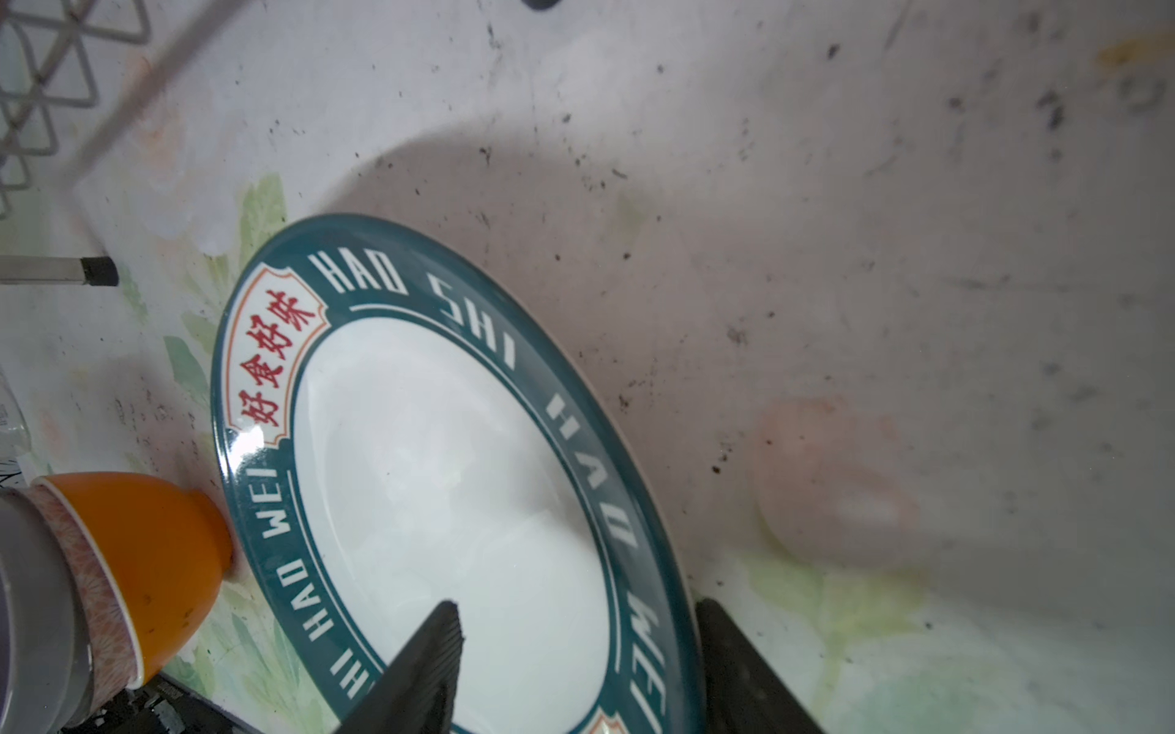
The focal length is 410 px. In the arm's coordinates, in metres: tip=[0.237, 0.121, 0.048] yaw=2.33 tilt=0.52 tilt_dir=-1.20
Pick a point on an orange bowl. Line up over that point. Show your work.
Orange bowl: pixel (160, 558)
Where the gripper would land: (607, 566)
Offset right in the image ≈ -0.238 m
Offset up in the image ≈ -0.061 m
Image right, in the arm's axes = (cos(yaw), sin(yaw)) = (cos(2.33), sin(2.33)) = (-0.688, 0.725)
Image up, in the arm's axes = (-sin(yaw), cos(yaw)) = (-0.725, -0.688)
Move = offset right * image right + offset up * image up = -0.238 * (-0.688, 0.725) + (-0.061) * (-0.725, -0.688) = (0.208, -0.131) m
New position = tip + move = (0.237, 0.121) + (0.208, -0.131) = (0.445, -0.010) m
Distance to move = sqrt(0.208^2 + (-0.131)^2) = 0.246 m
Lined up to begin with (within 0.02 m)? 0.246 >= 0.02, so no
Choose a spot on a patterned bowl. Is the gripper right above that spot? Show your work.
Patterned bowl: pixel (95, 585)
Where the gripper would land: (607, 566)
Offset right in the image ≈ -0.233 m
Offset up in the image ≈ -0.056 m
Image right, in the arm's axes = (cos(yaw), sin(yaw)) = (cos(2.33), sin(2.33)) = (-0.688, 0.725)
Image up, in the arm's axes = (-sin(yaw), cos(yaw)) = (-0.725, -0.688)
Move = offset right * image right + offset up * image up = -0.233 * (-0.688, 0.725) + (-0.056) * (-0.725, -0.688) = (0.201, -0.130) m
New position = tip + move = (0.237, 0.121) + (0.201, -0.130) = (0.438, -0.009) m
Distance to move = sqrt(0.201^2 + (-0.130)^2) = 0.239 m
Lined up (within 0.02 m)? 0.239 >= 0.02, so no
